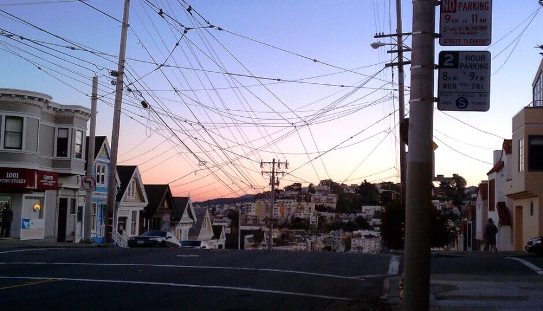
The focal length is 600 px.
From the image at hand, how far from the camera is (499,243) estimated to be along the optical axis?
40.4 meters

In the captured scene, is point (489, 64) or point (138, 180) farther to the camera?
point (138, 180)

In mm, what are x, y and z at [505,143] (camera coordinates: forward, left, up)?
(36469, -14319, 726)

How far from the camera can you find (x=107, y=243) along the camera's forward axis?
28.7 m

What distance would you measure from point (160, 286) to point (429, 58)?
8.25 metres

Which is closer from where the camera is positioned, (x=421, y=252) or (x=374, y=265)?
(x=421, y=252)

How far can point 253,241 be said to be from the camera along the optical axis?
54.8 metres

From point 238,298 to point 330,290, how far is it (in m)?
2.46

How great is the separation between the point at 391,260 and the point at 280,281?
6.77 meters

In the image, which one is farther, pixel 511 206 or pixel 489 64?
pixel 511 206

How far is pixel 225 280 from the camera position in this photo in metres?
13.7

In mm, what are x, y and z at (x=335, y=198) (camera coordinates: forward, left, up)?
(43312, -4688, -3132)

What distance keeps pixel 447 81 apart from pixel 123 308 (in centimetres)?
658

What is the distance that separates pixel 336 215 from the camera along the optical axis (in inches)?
1604

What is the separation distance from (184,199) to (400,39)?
3718 centimetres

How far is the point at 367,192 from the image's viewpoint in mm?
44719

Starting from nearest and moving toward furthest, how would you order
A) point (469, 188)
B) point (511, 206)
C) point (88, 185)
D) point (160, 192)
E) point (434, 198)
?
point (88, 185)
point (511, 206)
point (434, 198)
point (160, 192)
point (469, 188)

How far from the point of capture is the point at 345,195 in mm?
43094

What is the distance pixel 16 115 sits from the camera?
32344 millimetres

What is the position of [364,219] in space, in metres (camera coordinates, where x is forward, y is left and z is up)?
(40.69, -6.34, -4.36)

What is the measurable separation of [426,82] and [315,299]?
6.37m

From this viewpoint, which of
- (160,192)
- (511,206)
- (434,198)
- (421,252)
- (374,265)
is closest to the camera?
(421,252)

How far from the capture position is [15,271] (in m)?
14.8
